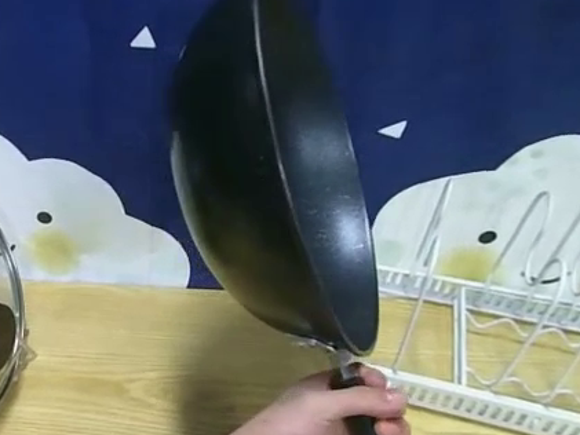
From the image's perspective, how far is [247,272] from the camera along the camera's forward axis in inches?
16.57

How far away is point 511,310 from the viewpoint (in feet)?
2.701

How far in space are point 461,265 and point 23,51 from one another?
21.29 inches

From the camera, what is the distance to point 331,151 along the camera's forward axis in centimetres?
61.8

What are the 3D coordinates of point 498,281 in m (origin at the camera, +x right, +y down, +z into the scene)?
(0.211, 0.078, 0.818)

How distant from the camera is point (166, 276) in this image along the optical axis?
0.805 m

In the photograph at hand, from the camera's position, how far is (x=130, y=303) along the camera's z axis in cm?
78.0

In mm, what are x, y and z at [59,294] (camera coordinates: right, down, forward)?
(-270, 103, 767)

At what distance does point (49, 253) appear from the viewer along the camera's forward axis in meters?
0.764

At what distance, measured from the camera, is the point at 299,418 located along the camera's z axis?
399 millimetres

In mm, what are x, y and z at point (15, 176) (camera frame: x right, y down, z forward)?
(-302, -55, 708)

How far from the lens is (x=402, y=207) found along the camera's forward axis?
2.602 feet

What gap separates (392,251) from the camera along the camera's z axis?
805 millimetres
